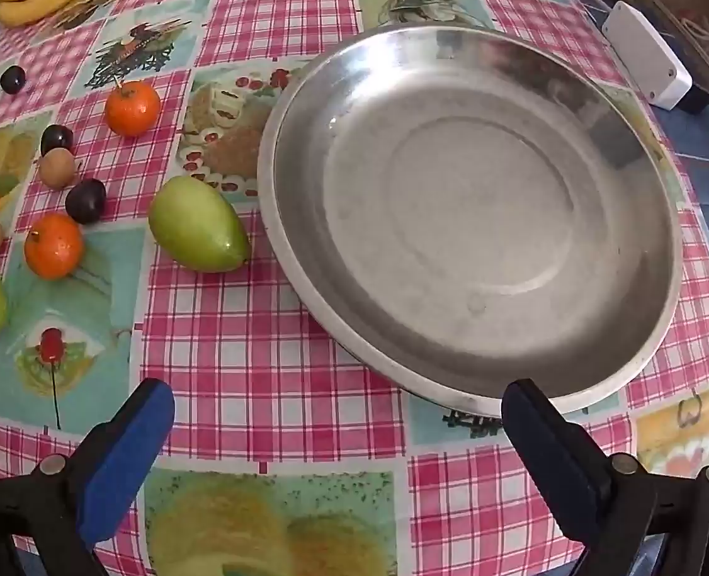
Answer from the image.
Of the spot at <599, 120> and the spot at <575, 544>, nearest the camera position is the spot at <575, 544>.
From the viewpoint of this photo, the spot at <397, 287> is 18.1 cm away.
Looking through the camera, the spot at <148, 350> is about 16.6 cm away.
Depth-wise, of the spot at <555, 541> and the spot at <660, 361>, the nearer is the spot at <555, 541>.
The spot at <351, 362> lies at roughly 17.0 cm from the camera.
